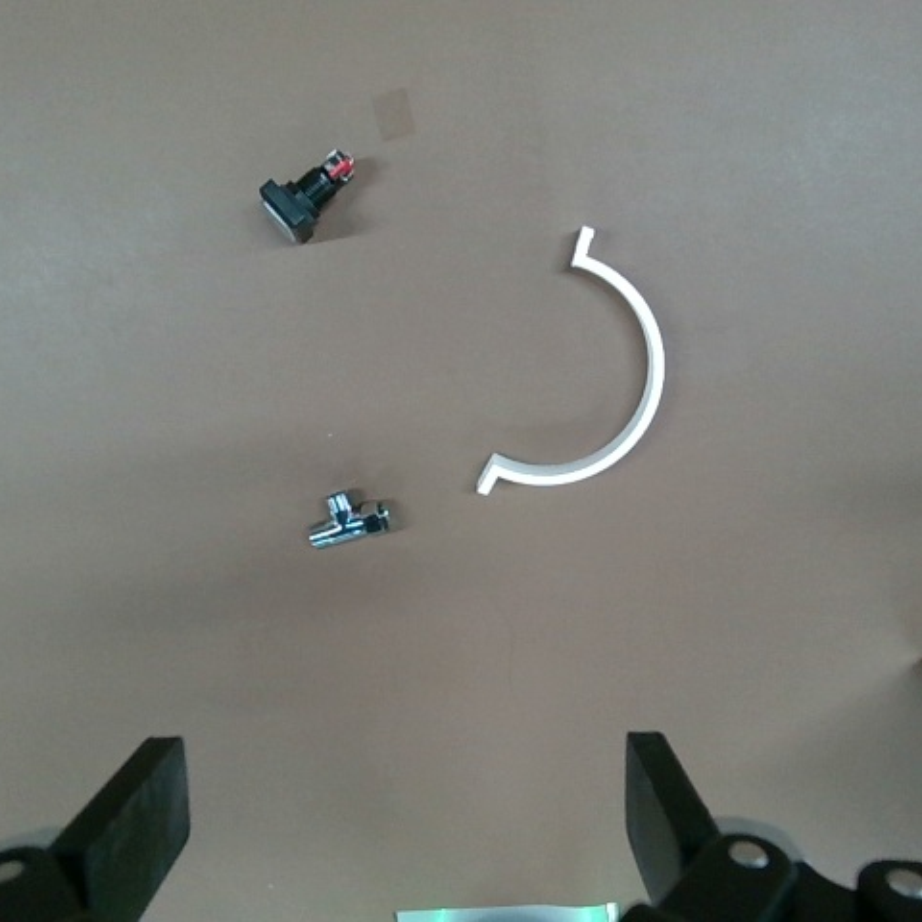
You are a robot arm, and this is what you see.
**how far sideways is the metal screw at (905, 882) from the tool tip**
Close to 68mm right.

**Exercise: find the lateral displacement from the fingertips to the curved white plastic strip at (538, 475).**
I'd say 67mm right.

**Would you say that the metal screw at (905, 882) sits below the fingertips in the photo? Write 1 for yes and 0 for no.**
1.

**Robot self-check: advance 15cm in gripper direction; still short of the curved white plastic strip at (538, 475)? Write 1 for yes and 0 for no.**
1

